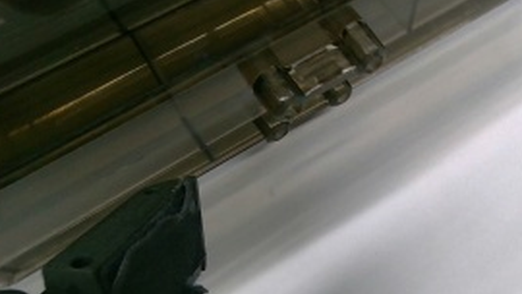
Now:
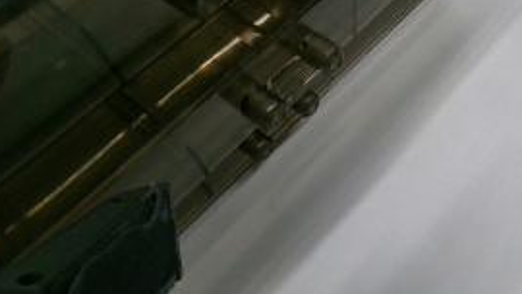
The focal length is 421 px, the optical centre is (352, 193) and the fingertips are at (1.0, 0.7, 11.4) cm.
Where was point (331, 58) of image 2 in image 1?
[370, 57]
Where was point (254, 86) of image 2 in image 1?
[274, 67]
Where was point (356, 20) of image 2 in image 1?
[415, 15]
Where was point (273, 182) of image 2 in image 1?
[283, 163]
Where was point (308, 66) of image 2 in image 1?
[342, 59]
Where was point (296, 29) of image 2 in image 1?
[343, 13]
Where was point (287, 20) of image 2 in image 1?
out of view
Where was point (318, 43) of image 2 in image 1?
[359, 36]
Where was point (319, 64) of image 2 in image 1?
[355, 60]
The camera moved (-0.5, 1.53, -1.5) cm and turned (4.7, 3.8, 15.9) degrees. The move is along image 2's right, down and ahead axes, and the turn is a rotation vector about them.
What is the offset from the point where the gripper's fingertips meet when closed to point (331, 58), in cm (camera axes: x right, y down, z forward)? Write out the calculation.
Same point in image 1: (370, 57)
Lens distortion: small
Without the rotation = (370, 57) rotated by (-4.7, -3.8, -15.9) degrees = (310, 98)
Disparity in y = 98 - 58 = 40 px
Pixels from centre = 98 - 193 = -95 px
Depth = (focal length * move down - pixels from centre * move ahead) / disparity = (421 * 1.53 - (-95) * (-1.5)) / 40 = (644.13 - 142.5) / 40 = 501.63 / 40 = 12.5 cm
Right of the camera = (x - centre x) * depth / focal length = (331 - 352) * 12.5 / 421 = -0.6 cm
Down from the camera = (y - centre y) * depth / focal length = (58 - 193) * 12.5 / 421 = -4.0 cm
From the fingertips = (right, down, depth) - fingertips = (-0.6, -4.0, 12.5) - (1.0, 0.7, 11.4) = (-1.6, -4.7, 1.1) cm
Between the fingers? no
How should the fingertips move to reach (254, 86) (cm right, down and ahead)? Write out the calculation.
Same point in image 1: (274, 67)
Lens distortion: small
Without the rotation = (274, 67) rotated by (-4.7, -3.8, -15.9) degrees = (220, 131)
Disparity in y = 131 - 86 = 45 px
Pixels from centre = 131 - 193 = -62 px
Depth = (focal length * move down - pixels from centre * move ahead) / disparity = (421 * 1.53 - (-62) * (-1.5)) / 45 = (644.13 - 93) / 45 = 551.13 / 45 = 12.2 cm
Right of the camera = (x - centre x) * depth / focal length = (254 - 352) * 12.2 / 421 = -2.8 cm
Down from the camera = (y - centre y) * depth / focal length = (86 - 193) * 12.2 / 421 = -3.1 cm
From the fingertips = (right, down, depth) - fingertips = (-2.8, -3.1, 12.2) - (1.0, 0.7, 11.4) = (-3.8, -3.8, 0.8) cm
Between the fingers? no
